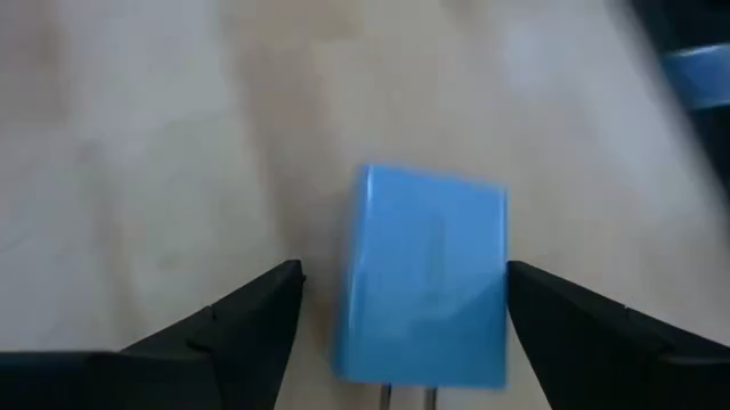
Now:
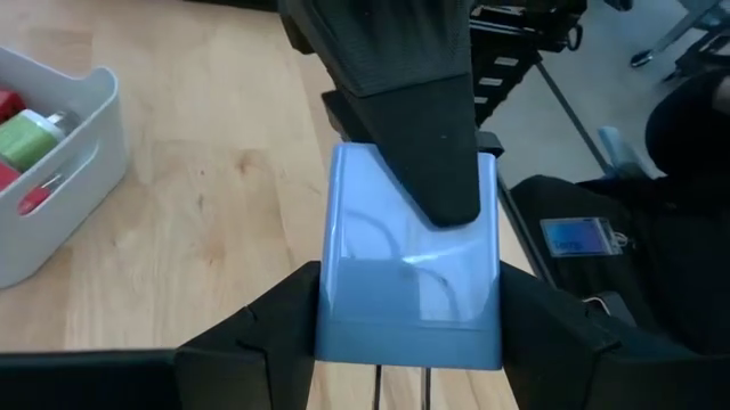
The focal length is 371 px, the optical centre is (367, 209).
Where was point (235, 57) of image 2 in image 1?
out of view
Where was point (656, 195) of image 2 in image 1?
out of view
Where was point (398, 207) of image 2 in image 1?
moved
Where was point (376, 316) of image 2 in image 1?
moved
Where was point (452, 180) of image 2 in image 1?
moved
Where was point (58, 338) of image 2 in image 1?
out of view
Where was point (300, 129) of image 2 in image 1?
out of view
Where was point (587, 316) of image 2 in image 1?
on the gripper
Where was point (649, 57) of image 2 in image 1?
out of view
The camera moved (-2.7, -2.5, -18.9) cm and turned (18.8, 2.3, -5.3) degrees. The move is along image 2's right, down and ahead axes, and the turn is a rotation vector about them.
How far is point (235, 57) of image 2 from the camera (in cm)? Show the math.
In image 1: out of view, so can't triangulate
Depth ~ 38.3 cm
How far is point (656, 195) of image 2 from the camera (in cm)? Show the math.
In image 1: out of view, so can't triangulate
Depth ~ 65.3 cm
